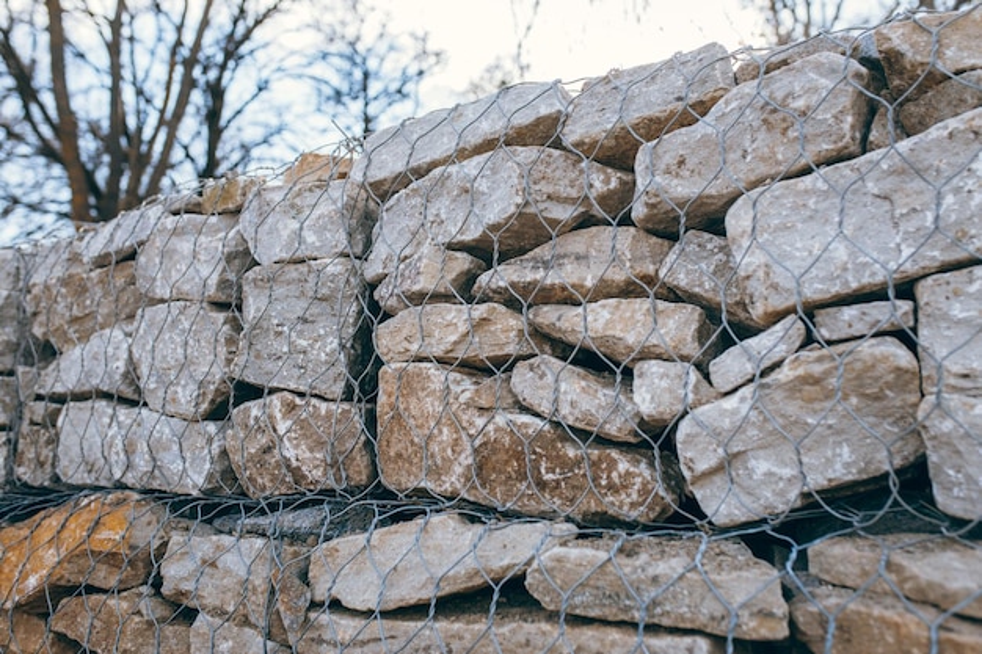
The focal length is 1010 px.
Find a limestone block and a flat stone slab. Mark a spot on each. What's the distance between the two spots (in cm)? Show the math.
Limestone block: pixel (507, 455), depth: about 164.1 cm
Flat stone slab: pixel (664, 584), depth: about 139.5 cm
Offset across the image: about 25.8 cm
Depth offset = 164.1 - 139.5 = 24.6 cm
Distance = sqrt(offset across the image^2 + depth offset^2) = sqrt(25.8^2 + 24.6^2) = 35.6 cm
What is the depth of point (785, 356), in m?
1.446
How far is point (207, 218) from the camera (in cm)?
213.1
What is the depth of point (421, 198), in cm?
184.5
